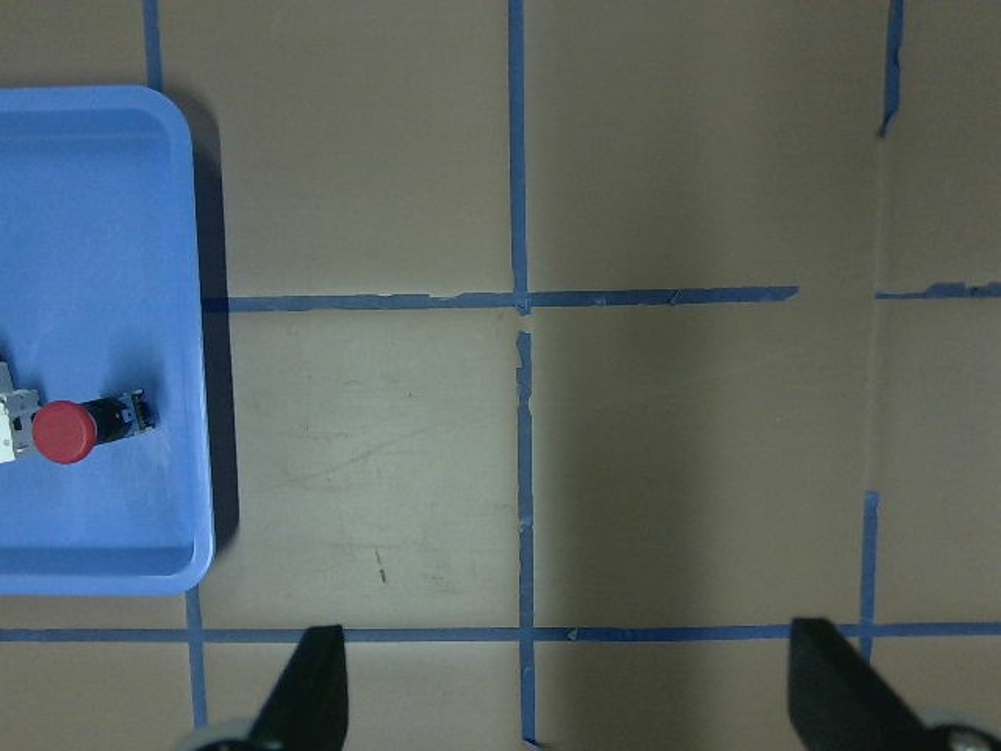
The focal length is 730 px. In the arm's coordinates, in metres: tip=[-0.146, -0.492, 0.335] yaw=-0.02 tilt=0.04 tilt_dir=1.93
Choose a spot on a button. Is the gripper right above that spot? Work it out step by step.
Button: pixel (86, 426)
Going straight down, the gripper lands at: (534, 424)
Error right in the image: about -0.269 m
Error up in the image: about 0.014 m
Image right, in the arm's axes = (cos(yaw), sin(yaw)) = (cos(-0.02), sin(-0.02)) = (1.000, -0.020)
Image up, in the arm's axes = (-sin(yaw), cos(yaw)) = (0.020, 1.000)
Move = error right * image right + error up * image up = -0.269 * (1.000, -0.020) + 0.014 * (0.020, 1.000) = (-0.269, 0.019) m
Target = tip + move = (-0.146, -0.492) + (-0.269, 0.019) = (-0.415, -0.473) m
Length of the move = sqrt((-0.269)^2 + 0.019^2) = 0.270 m
Lined up (within 0.02 m)? 0.270 >= 0.02, so no
